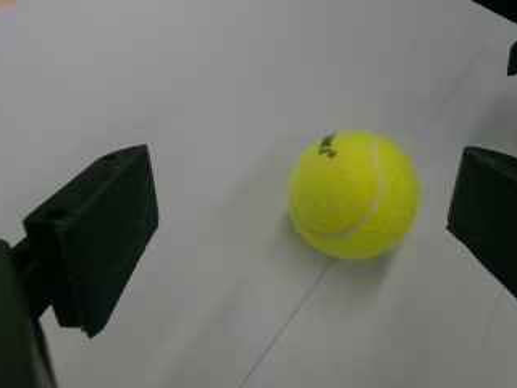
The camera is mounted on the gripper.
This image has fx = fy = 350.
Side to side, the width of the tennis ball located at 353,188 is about 62 mm.
